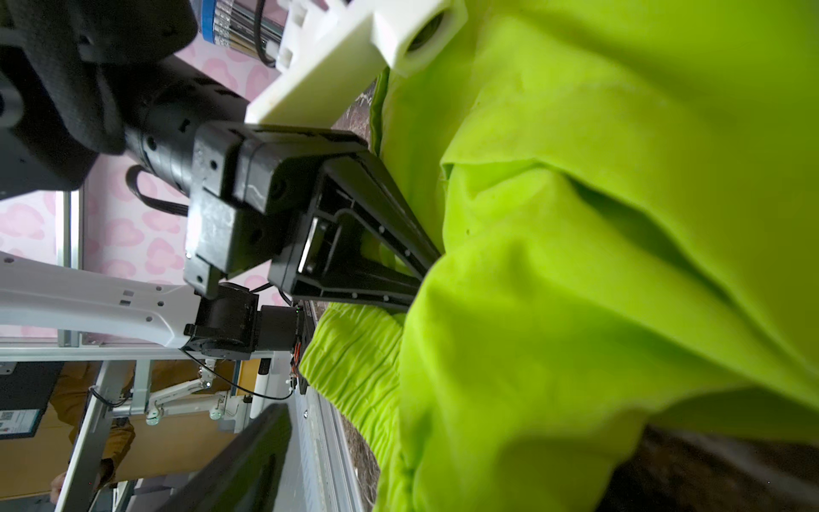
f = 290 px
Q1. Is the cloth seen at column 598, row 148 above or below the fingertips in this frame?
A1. above

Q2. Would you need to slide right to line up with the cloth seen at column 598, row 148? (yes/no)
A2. yes

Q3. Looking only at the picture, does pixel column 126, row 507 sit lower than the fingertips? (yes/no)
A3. yes

